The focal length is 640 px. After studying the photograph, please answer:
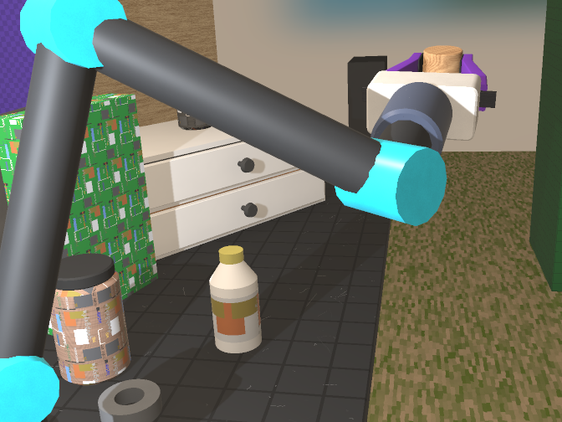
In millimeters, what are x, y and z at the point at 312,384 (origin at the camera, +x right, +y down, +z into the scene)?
(36, 197, 724)

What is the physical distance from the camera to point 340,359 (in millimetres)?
770

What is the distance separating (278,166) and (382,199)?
0.80 meters

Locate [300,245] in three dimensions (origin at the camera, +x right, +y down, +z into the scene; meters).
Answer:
(0.035, 0.062, 1.132)

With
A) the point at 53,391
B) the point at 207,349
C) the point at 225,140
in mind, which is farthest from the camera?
the point at 225,140

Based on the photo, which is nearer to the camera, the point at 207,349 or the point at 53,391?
the point at 53,391

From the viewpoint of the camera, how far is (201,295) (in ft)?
3.15

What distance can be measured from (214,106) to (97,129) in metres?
0.47

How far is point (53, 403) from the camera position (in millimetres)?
489

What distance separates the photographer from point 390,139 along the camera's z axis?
0.49 metres

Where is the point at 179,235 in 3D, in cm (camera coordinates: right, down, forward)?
(-17.7, 4.3, 111.3)

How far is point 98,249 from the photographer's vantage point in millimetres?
903

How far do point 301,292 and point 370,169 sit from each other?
519 millimetres

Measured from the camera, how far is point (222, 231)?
1.18m

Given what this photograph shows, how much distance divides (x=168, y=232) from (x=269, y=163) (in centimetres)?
25.0

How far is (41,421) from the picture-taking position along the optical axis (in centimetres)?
50.1

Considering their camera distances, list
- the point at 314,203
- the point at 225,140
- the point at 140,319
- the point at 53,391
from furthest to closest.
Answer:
the point at 314,203, the point at 225,140, the point at 140,319, the point at 53,391

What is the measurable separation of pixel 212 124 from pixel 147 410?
35.0cm

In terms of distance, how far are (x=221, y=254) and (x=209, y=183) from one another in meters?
0.38

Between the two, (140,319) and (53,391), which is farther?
(140,319)

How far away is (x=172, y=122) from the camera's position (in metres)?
1.35

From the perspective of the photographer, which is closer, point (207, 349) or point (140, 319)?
point (207, 349)

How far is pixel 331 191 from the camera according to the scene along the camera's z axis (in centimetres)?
143.7
